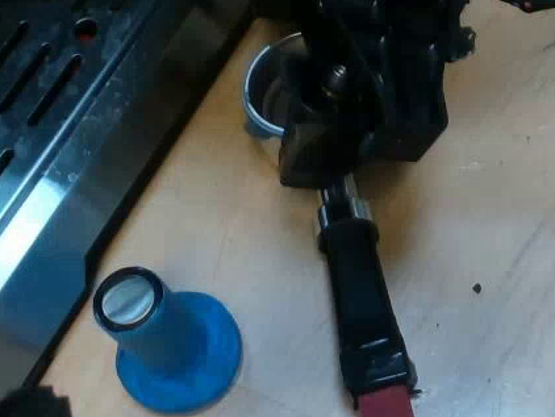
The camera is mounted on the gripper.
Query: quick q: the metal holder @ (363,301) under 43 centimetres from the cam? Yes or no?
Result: yes
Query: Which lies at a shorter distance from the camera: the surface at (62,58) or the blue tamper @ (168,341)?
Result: The blue tamper @ (168,341).
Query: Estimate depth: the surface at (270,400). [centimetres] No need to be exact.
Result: The depth is 32 centimetres.
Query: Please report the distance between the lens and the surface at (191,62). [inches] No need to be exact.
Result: 14 inches or so.
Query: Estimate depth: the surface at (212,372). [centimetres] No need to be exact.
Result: The surface at (212,372) sits about 32 centimetres away.
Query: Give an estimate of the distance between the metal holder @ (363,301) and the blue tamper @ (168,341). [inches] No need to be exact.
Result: ~3 inches
